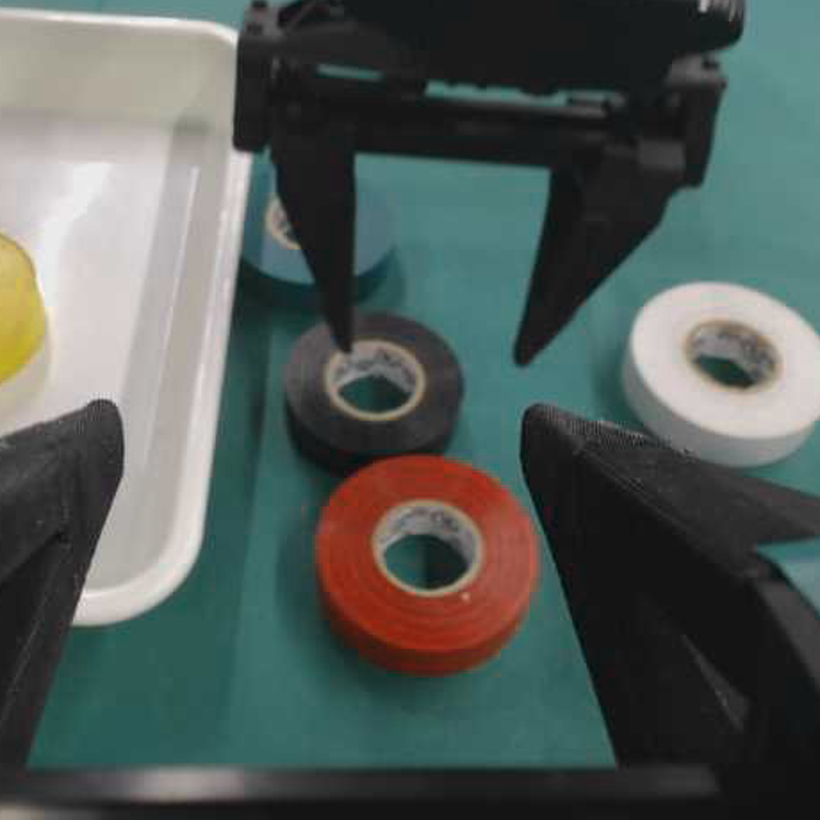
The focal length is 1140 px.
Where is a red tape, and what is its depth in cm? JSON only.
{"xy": [414, 631], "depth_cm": 35.4}
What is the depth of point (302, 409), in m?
0.407
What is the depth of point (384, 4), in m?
0.260
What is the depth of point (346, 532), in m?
0.376
